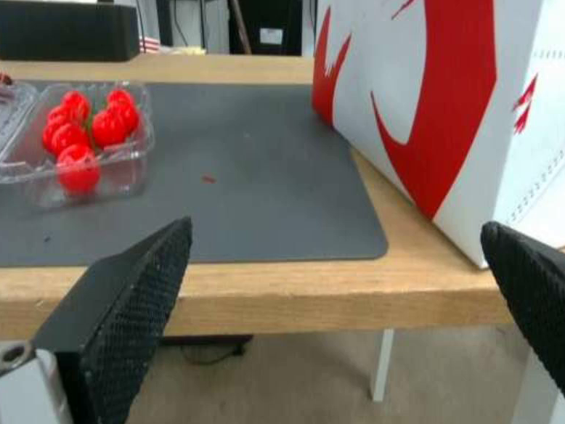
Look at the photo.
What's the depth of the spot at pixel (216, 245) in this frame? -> 24.2cm
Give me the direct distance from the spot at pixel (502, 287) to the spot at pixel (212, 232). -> 19.0cm
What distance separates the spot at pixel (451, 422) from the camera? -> 104.8cm
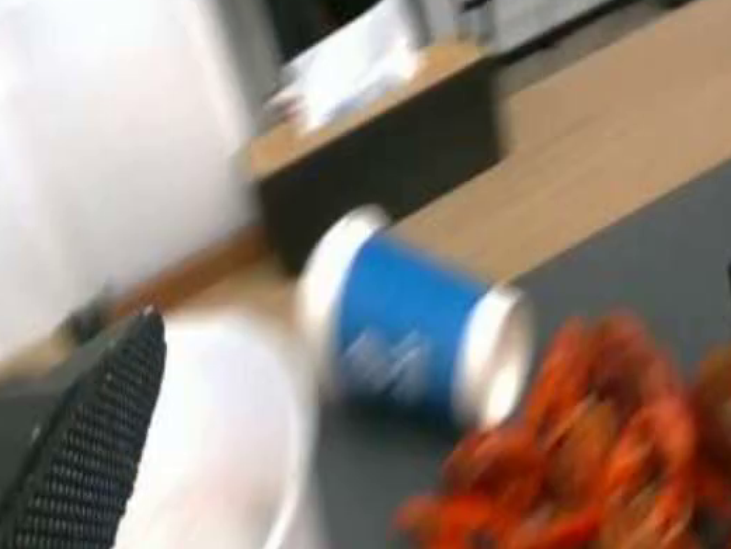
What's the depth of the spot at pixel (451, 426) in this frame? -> 38.5cm
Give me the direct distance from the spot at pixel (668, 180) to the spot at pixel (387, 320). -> 27.1cm
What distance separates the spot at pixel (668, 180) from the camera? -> 51.8cm
